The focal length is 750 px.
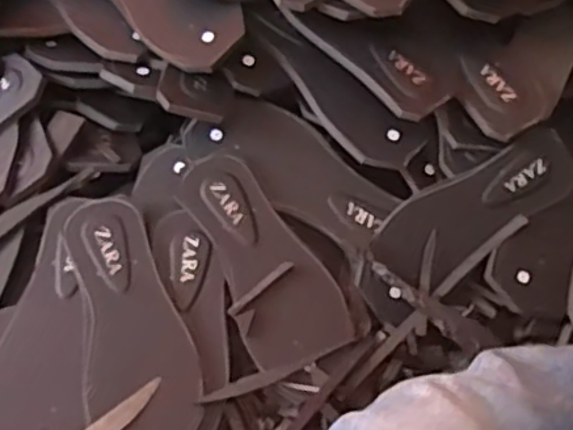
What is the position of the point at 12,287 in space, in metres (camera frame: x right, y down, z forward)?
(-0.257, 0.068, 0.698)

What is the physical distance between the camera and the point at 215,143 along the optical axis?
75.1 cm

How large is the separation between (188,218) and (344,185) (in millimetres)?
161

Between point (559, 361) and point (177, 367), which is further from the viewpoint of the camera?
point (177, 367)

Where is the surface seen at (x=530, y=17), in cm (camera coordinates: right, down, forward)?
(25.2, -20.4, 76.8)

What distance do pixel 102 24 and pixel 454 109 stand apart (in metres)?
0.374

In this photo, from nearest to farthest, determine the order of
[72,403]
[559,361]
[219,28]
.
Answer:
[559,361] → [72,403] → [219,28]

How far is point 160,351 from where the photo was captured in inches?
26.43

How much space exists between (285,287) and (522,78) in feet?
1.041

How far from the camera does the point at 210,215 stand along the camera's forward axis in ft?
2.376

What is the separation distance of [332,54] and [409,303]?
25.7 centimetres

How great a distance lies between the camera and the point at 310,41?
2.450 feet

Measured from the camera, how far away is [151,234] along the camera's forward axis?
715 millimetres

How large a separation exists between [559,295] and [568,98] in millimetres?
209

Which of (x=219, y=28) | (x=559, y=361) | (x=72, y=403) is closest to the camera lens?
(x=559, y=361)

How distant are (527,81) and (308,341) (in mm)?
338

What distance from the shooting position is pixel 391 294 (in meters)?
0.727

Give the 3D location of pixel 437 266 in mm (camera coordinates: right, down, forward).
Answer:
(147, 51, 734)

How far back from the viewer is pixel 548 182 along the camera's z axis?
2.473 feet

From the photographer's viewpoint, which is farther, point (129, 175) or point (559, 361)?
point (129, 175)

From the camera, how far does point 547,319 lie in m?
0.743

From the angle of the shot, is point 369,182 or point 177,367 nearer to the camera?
point 177,367

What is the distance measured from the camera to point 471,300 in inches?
28.76
